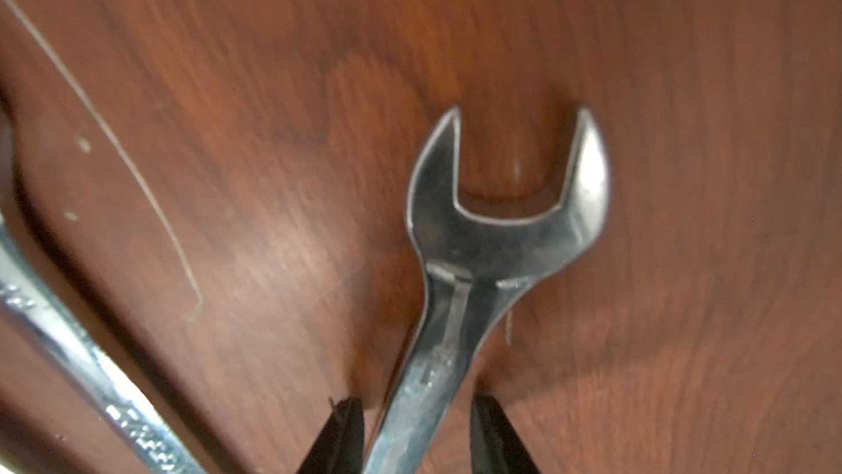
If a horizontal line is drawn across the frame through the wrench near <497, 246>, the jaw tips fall below it.
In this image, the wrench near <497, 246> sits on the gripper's right.
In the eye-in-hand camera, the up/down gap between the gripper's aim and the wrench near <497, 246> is 53mm up.
